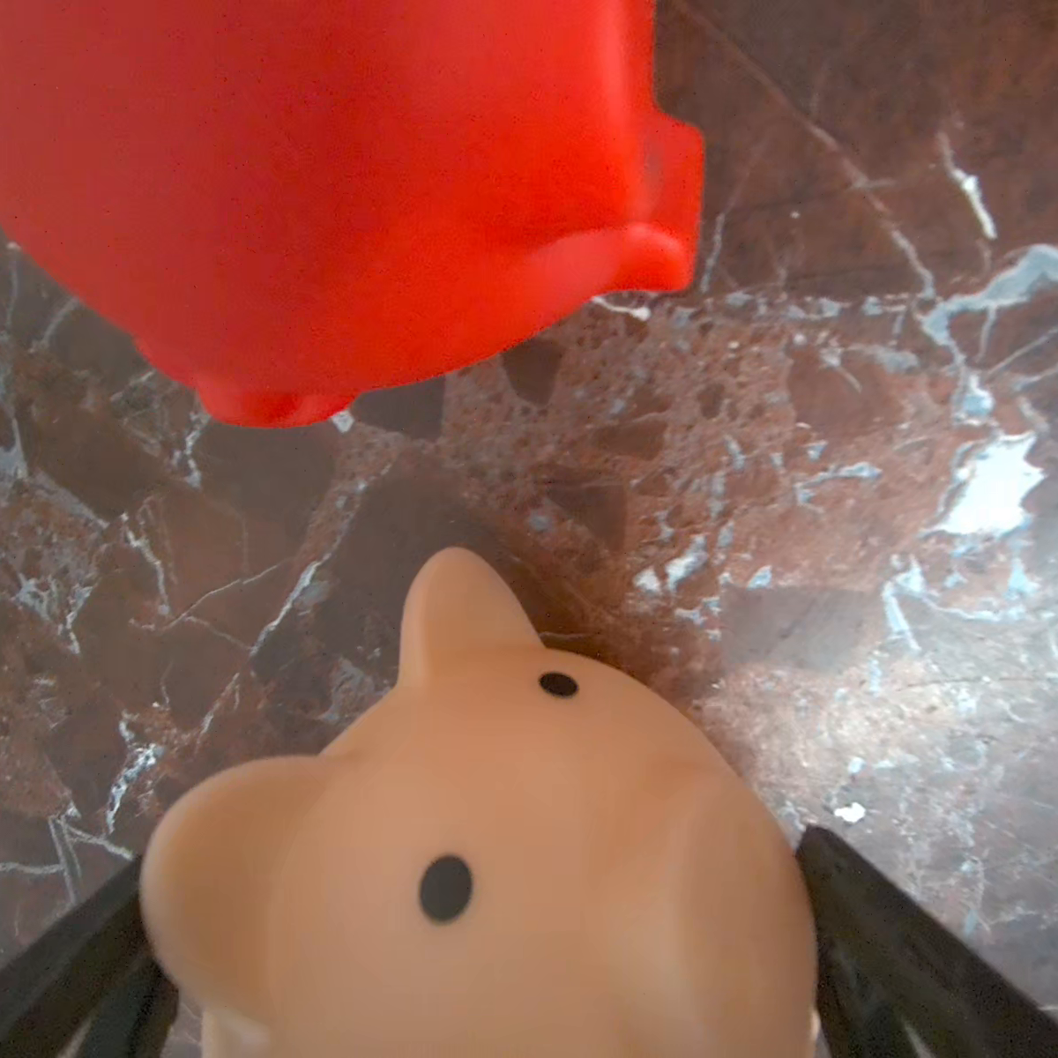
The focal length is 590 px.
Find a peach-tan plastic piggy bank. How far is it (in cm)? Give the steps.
Pixel: (516, 879)
Opposite edges: (175, 804), (761, 804)
Apparent size = 761 - 175 = 586 px
Real size ≈ 8.1 cm
Distance = focal length · real size / apparent size = 590 · 8.1 / 586 = 8.2 cm
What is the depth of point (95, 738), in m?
0.225
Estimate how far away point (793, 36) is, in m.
0.111
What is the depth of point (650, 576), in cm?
14.6
